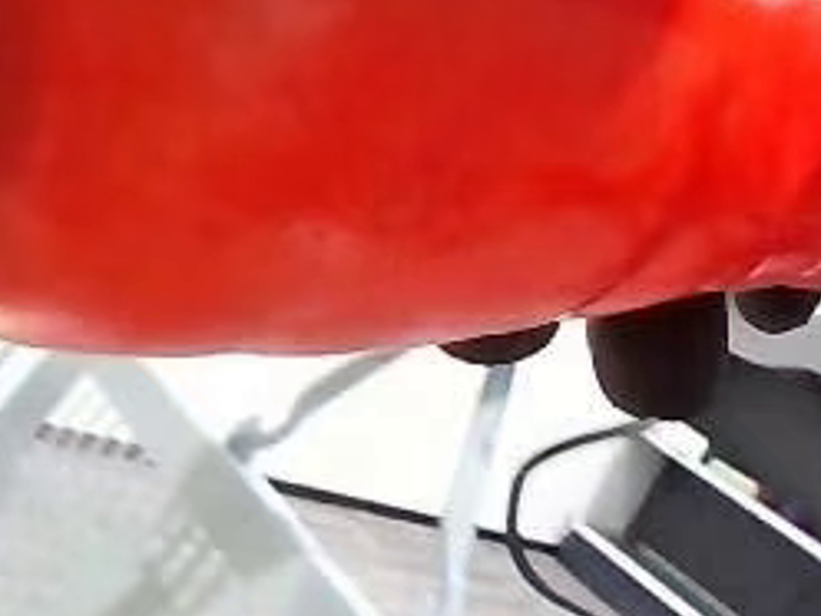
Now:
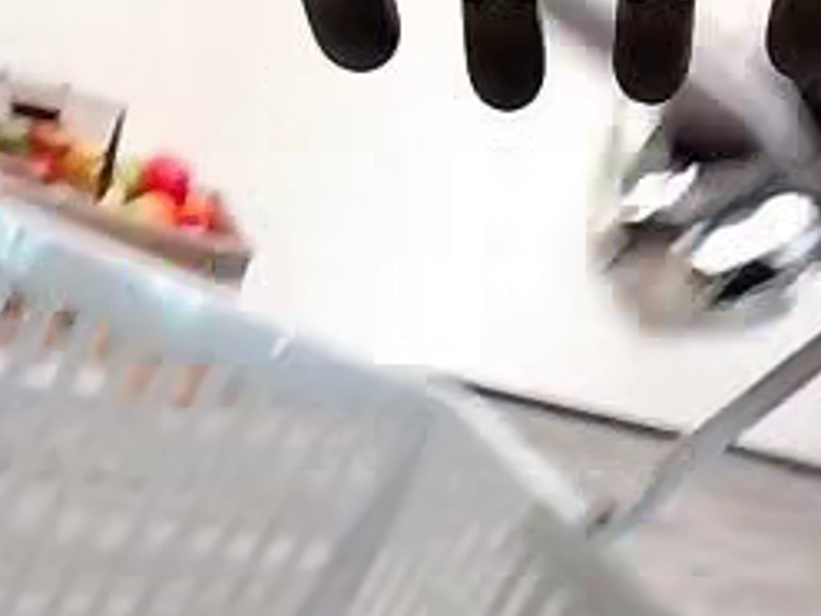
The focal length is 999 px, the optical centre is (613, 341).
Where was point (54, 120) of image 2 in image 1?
out of view
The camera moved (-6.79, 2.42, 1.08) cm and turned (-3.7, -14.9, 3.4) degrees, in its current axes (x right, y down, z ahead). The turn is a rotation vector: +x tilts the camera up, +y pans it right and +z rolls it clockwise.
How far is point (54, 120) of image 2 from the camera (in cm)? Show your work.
Match in image 1: out of view, so can't triangulate
Estimated depth ≈ 137.3 cm
